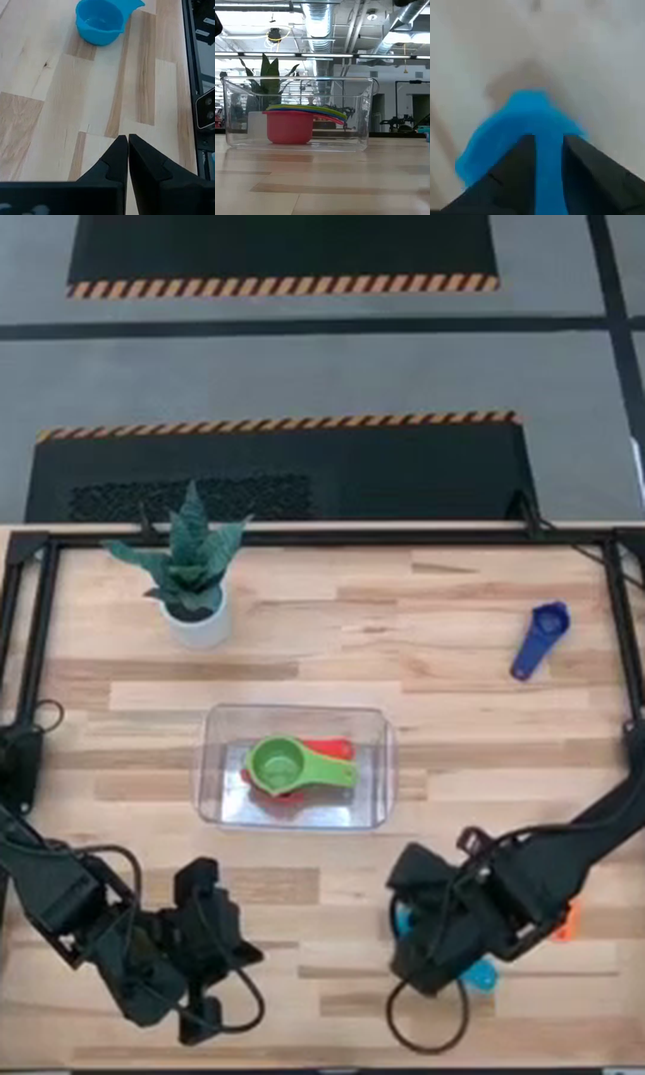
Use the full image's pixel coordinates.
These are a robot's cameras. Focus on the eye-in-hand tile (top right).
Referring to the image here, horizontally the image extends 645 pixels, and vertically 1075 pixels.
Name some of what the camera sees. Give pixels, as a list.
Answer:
- bowl (512, 127)

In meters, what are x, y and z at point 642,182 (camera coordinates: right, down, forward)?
(0.023, 0.017, 0.072)

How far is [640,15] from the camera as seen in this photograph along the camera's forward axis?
183mm

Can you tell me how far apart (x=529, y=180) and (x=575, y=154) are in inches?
0.73

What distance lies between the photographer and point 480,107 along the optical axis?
7.71 inches

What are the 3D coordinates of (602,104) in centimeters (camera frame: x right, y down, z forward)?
(3.9, -0.2, 18.9)

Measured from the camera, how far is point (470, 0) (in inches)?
7.52

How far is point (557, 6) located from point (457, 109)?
0.089m

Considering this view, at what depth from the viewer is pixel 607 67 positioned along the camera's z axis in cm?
18.7

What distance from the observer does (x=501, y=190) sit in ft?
0.216

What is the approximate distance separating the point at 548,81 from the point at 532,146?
3.97 inches

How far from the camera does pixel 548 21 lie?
0.188 metres

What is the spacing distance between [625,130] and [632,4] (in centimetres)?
7.4

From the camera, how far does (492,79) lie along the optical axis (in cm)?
19.4

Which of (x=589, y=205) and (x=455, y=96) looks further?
(x=455, y=96)

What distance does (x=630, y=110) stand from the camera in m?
0.188

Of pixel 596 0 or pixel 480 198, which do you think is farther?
pixel 596 0
